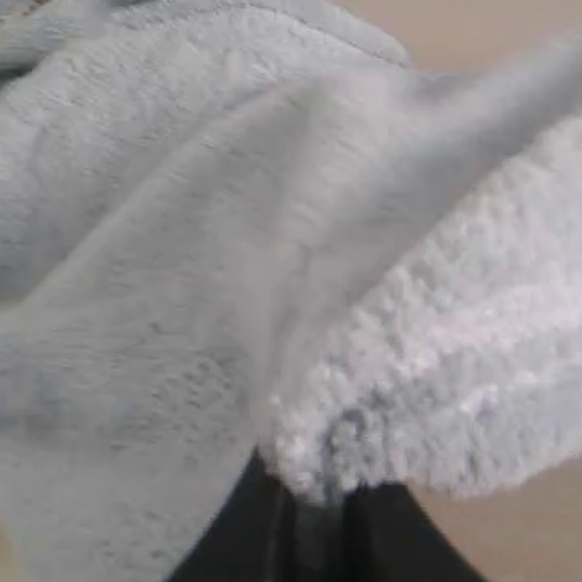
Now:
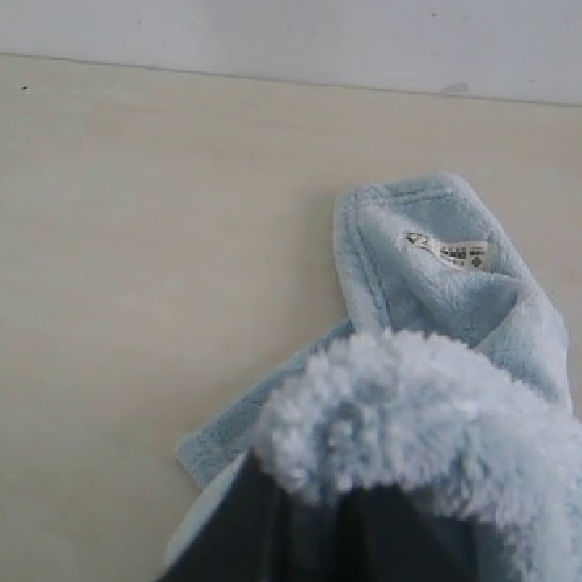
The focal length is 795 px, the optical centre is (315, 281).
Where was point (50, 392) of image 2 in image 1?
out of view
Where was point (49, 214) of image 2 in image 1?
out of view
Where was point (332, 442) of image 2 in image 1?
moved
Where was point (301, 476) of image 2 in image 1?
moved
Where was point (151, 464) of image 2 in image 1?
out of view
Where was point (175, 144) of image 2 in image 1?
out of view
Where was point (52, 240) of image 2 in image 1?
out of view
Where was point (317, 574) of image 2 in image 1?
on the gripper
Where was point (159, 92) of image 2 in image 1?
out of view
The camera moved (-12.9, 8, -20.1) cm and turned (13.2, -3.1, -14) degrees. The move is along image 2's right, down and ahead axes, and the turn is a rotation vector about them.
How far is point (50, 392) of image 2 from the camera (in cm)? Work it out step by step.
In image 1: out of view, so can't triangulate
Depth ≈ 48.6 cm
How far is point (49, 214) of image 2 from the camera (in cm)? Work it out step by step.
In image 1: out of view, so can't triangulate
Depth ≈ 60.1 cm
